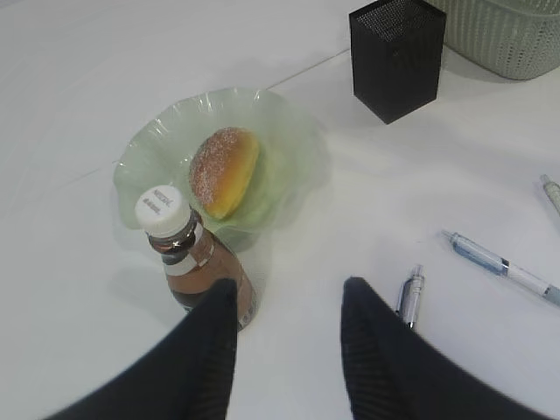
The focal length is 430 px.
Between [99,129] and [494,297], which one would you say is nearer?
[494,297]

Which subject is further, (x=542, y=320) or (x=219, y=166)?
(x=219, y=166)

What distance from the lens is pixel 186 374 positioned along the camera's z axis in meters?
0.07

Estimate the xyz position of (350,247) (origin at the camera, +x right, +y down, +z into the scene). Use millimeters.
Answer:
(67, 50, 415)

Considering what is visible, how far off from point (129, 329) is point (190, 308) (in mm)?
110

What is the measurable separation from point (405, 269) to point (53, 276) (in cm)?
36.1

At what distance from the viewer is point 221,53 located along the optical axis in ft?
2.15

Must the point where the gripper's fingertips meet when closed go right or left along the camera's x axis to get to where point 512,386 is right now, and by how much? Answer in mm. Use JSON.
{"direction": "right", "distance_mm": 169}

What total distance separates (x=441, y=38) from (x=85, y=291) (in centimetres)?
44.9

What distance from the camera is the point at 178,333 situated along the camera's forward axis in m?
0.09

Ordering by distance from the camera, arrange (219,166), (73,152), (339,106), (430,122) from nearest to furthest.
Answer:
1. (219,166)
2. (430,122)
3. (339,106)
4. (73,152)

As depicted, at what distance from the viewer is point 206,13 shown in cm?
73.5

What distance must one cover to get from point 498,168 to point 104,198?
438 mm

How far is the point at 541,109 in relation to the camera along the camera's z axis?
1.560 feet

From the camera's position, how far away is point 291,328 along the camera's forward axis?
0.38 meters

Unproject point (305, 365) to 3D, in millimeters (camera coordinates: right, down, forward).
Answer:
(21, 140, 357)

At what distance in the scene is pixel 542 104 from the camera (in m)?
0.48

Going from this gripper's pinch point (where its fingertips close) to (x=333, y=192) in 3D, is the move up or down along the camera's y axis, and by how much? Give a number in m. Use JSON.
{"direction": "up", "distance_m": 0.035}

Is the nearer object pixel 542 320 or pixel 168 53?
pixel 542 320

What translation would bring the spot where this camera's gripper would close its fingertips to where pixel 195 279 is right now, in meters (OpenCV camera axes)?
(-0.064, 0.029, 0.190)

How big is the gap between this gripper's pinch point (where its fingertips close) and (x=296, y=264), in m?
0.30

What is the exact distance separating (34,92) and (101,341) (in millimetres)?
465

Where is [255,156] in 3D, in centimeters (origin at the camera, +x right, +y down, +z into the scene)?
(-2.7, -4.3, 46.9)

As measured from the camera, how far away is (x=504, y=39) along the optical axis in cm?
47.2

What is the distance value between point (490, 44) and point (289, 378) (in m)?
0.42

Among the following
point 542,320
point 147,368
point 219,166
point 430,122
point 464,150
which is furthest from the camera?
point 430,122

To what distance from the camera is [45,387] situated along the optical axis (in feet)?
1.27
